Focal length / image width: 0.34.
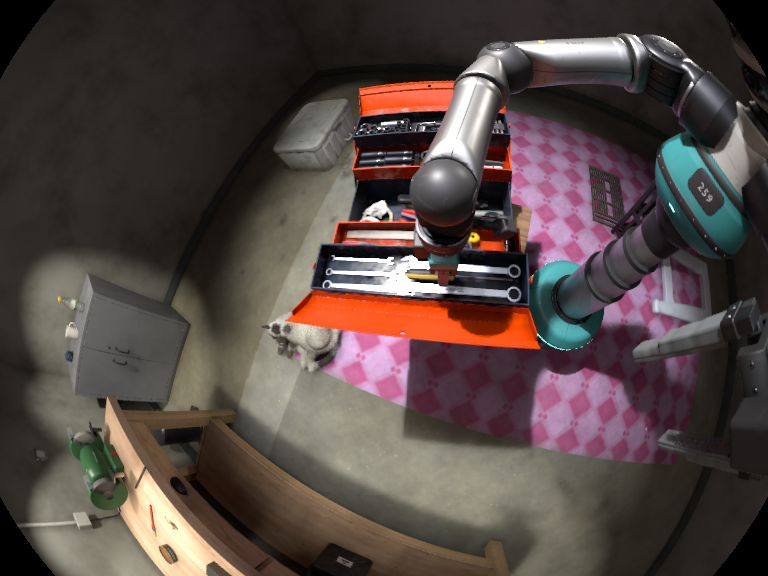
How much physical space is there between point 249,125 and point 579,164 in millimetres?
2877

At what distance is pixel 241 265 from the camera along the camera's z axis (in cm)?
174.3

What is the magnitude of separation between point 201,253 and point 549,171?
9.227ft

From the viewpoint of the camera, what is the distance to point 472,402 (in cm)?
114.1

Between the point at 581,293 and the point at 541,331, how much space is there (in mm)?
251

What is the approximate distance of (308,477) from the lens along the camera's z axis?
1184mm

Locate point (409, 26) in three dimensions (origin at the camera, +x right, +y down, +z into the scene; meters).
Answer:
(0.236, -2.418, 1.570)

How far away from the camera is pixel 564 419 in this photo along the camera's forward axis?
988mm

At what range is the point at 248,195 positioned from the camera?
1.98 metres

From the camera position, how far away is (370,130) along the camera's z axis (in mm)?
614

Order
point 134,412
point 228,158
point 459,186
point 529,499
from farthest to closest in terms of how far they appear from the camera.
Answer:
point 228,158 > point 529,499 > point 134,412 > point 459,186

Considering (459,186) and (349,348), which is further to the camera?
(349,348)

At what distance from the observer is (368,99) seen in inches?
24.71

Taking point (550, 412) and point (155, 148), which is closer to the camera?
point (550, 412)

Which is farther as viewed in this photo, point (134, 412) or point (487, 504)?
point (487, 504)

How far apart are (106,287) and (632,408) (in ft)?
11.05

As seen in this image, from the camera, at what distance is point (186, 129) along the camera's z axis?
1450 millimetres

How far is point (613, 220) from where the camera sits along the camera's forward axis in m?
1.20

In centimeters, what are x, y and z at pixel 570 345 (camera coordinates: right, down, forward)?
(69.1, 21.3, 79.1)

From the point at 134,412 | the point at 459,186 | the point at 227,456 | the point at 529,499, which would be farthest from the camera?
the point at 227,456

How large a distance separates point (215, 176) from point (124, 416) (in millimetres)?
2081

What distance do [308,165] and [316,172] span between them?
0.290 feet

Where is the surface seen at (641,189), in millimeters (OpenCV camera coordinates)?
(1922, -735, 1191)
